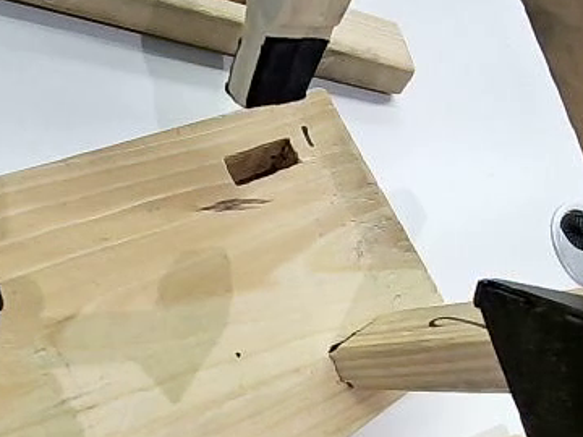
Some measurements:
the spot at pixel (55, 180) z distance from camera ... 6.4 in
the spot at pixel (405, 266) z distance from camera ... 8.8 in
the spot at pixel (245, 127) z distance from camera ... 8.3 in
the spot at pixel (227, 324) z distance from camera ... 6.8 in
the spot at pixel (143, 222) z distance from camera ... 6.8 in
the spot at pixel (175, 253) z distance from camera ... 6.8 in
the spot at pixel (318, 99) distance from lens ... 9.4 in
